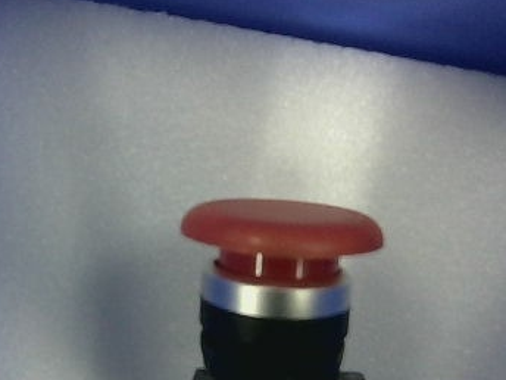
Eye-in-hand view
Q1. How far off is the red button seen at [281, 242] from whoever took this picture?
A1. Depth: 129 millimeters.

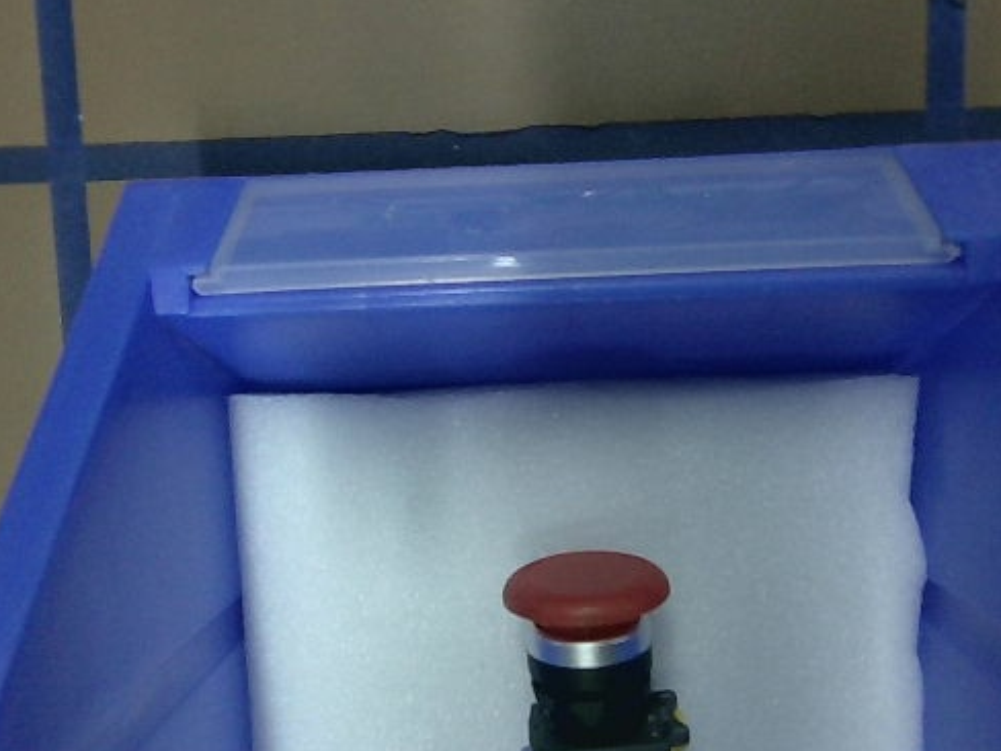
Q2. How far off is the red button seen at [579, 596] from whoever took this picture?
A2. Depth: 208 millimeters.

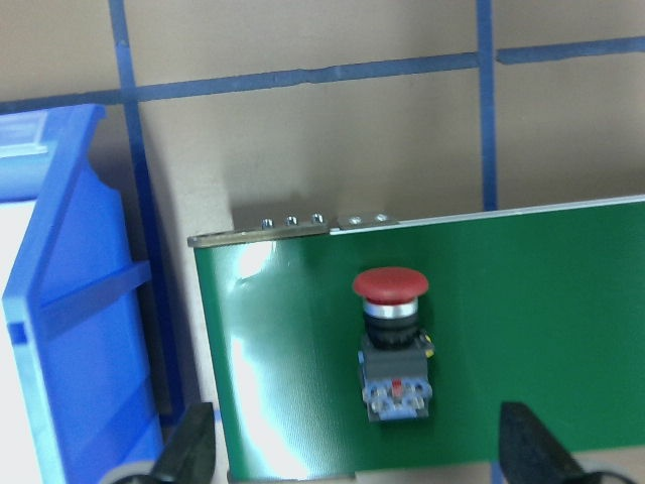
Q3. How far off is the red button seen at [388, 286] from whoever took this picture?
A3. Depth: 253 millimeters.

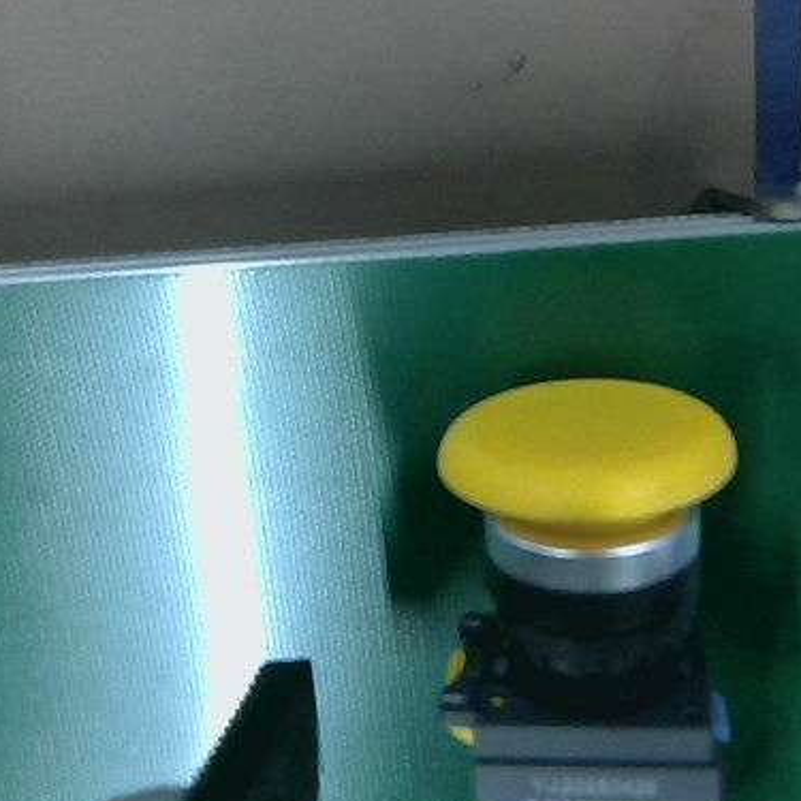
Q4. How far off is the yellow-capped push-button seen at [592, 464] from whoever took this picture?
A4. Depth: 129 millimeters.

